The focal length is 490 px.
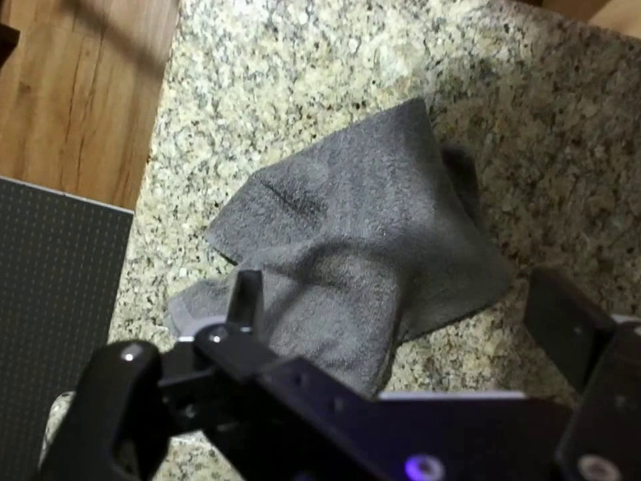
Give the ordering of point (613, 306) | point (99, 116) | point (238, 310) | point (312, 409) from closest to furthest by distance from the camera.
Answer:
point (312, 409), point (238, 310), point (613, 306), point (99, 116)

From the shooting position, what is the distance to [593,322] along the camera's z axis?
129mm

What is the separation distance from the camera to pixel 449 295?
0.48 m

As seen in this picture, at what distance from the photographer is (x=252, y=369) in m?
0.10

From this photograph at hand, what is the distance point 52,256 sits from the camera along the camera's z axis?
140.8 centimetres

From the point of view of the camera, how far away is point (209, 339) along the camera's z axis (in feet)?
0.36

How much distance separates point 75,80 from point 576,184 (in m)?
1.31

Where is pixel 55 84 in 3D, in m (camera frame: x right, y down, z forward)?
(-0.735, -0.434, 1.340)

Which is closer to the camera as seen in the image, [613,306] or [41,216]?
[613,306]

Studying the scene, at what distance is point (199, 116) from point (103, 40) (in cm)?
102.7

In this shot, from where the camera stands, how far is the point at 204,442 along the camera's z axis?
0.45m

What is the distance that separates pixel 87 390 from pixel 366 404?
0.05 metres

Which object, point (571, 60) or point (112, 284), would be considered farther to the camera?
point (112, 284)

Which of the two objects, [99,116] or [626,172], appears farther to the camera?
[99,116]

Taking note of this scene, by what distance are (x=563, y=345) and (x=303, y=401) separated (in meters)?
0.09

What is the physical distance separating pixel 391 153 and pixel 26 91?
1.32 m

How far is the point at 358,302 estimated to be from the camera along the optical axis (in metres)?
0.42

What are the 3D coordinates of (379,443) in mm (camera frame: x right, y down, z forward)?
(9, 30, 73)

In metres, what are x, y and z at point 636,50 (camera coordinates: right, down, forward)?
(0.314, -0.189, 0.495)

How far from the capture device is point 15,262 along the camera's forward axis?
55.62 inches

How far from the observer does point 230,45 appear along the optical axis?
1.608ft

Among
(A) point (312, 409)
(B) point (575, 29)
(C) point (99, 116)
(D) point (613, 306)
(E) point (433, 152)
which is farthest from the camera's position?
(C) point (99, 116)

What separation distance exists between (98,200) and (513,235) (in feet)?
3.97
